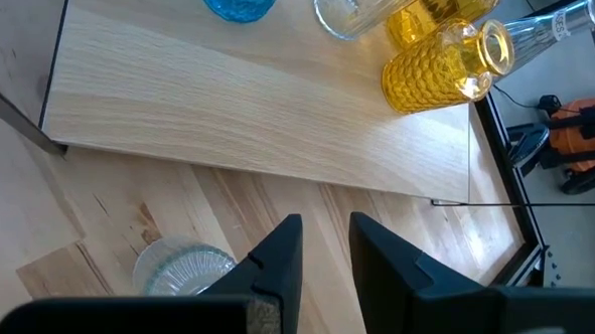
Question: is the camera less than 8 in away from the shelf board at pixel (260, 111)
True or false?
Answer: false

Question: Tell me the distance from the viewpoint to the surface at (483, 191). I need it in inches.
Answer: 18.5 in

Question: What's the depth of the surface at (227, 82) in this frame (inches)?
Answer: 9.8 in

